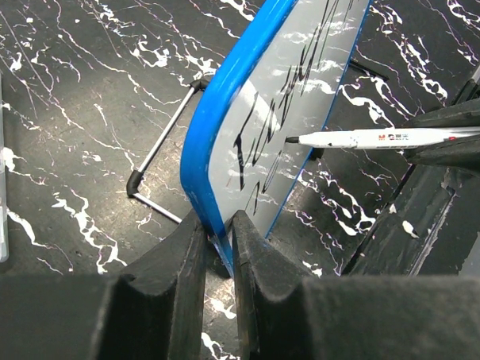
How far should you strafe to line up with the whiteboard at (x=268, y=98)? Give it in cm.
Right 1.6 centimetres.
Tell me whether the jaws would still fall short of the white marker at (x=389, y=137) once pushed 2 centimetres along their axis. Return a boolean.
True
How far must I translate sideways so my jaws align with the white marker at (x=389, y=137)? Give it in cm.
Right 8.7 centimetres.
